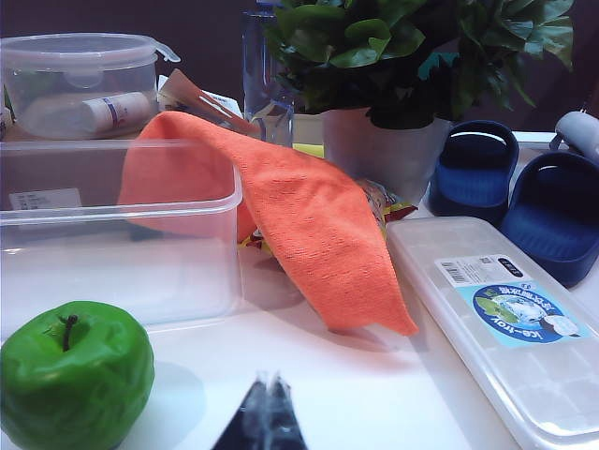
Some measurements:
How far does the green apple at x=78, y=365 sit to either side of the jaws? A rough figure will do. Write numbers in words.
Four inches left
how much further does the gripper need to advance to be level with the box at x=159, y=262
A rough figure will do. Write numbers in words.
Seven inches
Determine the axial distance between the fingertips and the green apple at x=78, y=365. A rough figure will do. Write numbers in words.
Three inches
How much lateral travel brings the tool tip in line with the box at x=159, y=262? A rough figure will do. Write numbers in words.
Four inches left
